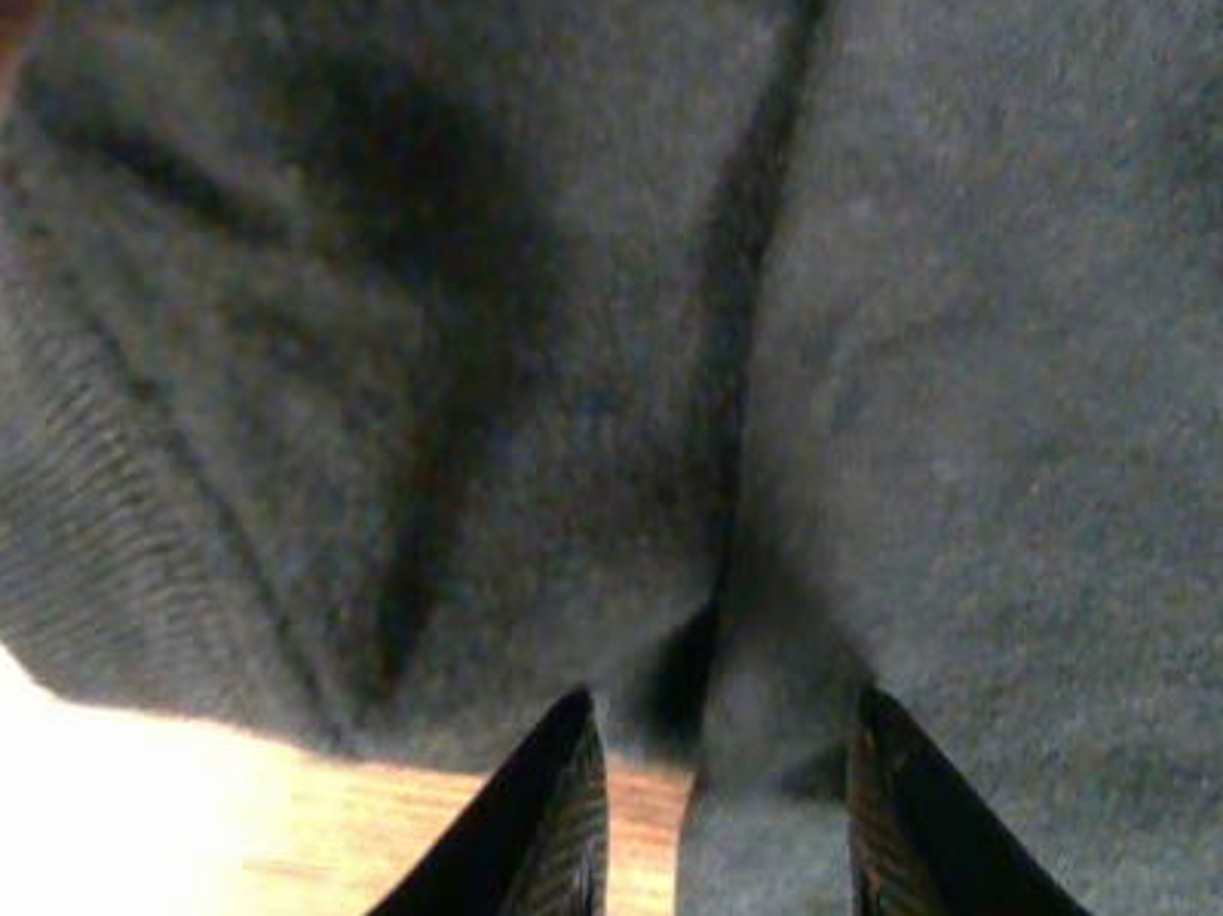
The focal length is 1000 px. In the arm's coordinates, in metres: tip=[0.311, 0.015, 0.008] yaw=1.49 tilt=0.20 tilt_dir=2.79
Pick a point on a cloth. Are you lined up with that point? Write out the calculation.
Cloth: at (755, 274)
Going straight down, the gripper lands at: (722, 685)
Error right in the image ≈ 0.003 m
Error up in the image ≈ 0.044 m
Image right, in the arm's axes = (cos(yaw), sin(yaw)) = (cos(1.49), sin(1.49)) = (0.081, 0.997)
Image up, in the arm's axes = (-sin(yaw), cos(yaw)) = (-0.997, 0.081)
Move = error right × image right + error up × image up = 0.003 × (0.081, 0.997) + 0.044 × (-0.997, 0.081) = (-0.044, 0.007) m
Target = tip + move = (0.311, 0.015) + (-0.044, 0.007) = (0.267, 0.022) m
Distance to move = √((-0.044)² + 0.007²) = 0.045 m
Lined up (within 0.02 m)? 0.045 ≥ 0.02, so no
